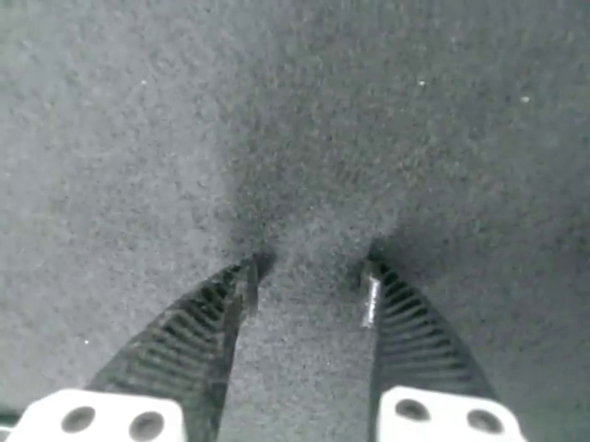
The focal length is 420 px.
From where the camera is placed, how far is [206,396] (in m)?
0.082

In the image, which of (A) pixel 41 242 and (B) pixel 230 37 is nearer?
(B) pixel 230 37

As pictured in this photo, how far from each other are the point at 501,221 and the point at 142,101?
0.100 metres

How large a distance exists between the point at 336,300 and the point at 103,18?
9.8 cm

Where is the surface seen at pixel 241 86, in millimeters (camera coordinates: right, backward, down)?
(-12, -105, -32)

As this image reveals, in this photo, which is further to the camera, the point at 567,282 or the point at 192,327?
the point at 567,282

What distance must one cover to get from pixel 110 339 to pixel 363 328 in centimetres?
8.3

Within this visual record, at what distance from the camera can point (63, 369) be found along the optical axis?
5.77 inches

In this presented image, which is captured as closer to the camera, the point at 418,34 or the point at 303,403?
the point at 418,34

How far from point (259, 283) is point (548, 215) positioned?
0.082 metres

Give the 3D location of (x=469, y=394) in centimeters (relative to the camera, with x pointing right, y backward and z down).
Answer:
(3.4, -7.9, 3.4)

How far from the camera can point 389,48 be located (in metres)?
0.099

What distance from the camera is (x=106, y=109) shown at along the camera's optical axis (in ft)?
0.362

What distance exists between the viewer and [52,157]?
0.117 meters

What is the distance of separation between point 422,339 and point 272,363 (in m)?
0.060

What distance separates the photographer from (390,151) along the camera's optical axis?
0.108 metres

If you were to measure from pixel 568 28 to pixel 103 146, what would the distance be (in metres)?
0.118

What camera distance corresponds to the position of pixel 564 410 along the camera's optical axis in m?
0.136

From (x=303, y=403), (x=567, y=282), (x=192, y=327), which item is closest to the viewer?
(x=192, y=327)

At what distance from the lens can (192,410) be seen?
0.077m

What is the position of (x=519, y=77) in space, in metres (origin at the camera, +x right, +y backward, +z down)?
(0.054, -0.099, -0.032)

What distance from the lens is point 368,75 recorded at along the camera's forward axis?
10.2 centimetres

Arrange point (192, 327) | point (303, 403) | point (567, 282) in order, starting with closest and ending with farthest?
1. point (192, 327)
2. point (567, 282)
3. point (303, 403)
